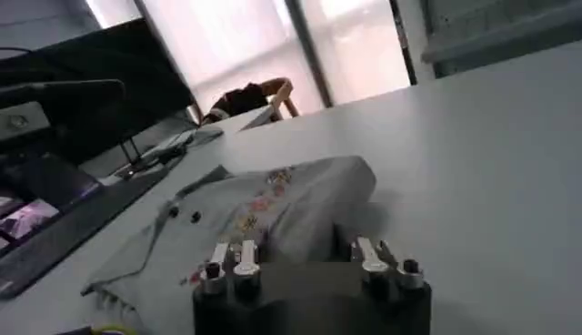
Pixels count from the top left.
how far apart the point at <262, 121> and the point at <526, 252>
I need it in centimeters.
77.5 centimeters

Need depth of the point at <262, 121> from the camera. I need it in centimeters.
88.4 centimeters

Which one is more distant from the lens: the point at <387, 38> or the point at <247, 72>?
The point at <247, 72>

